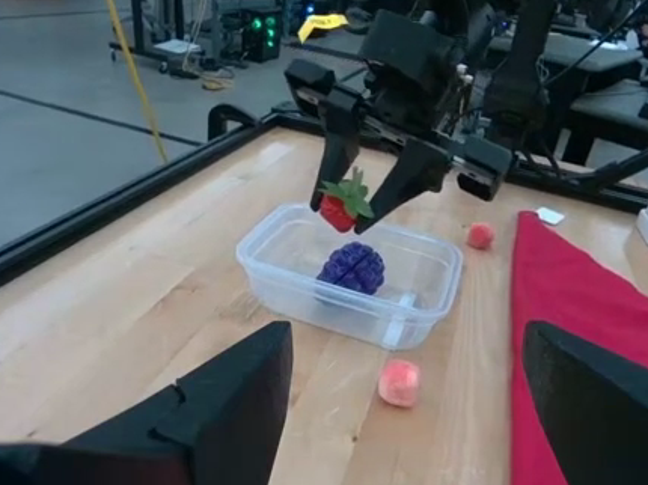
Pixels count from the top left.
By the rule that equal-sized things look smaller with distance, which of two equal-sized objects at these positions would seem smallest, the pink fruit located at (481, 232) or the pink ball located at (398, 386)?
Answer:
The pink fruit
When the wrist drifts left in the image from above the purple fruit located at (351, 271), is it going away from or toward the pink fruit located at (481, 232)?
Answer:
Away from
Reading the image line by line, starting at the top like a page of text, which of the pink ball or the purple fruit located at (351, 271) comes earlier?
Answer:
The purple fruit
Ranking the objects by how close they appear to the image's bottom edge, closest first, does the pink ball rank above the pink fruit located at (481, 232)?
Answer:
Yes
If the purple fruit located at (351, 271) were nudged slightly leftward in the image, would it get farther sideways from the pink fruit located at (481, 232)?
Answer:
Yes
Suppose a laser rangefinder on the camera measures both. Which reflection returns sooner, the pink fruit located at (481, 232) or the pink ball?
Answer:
The pink ball
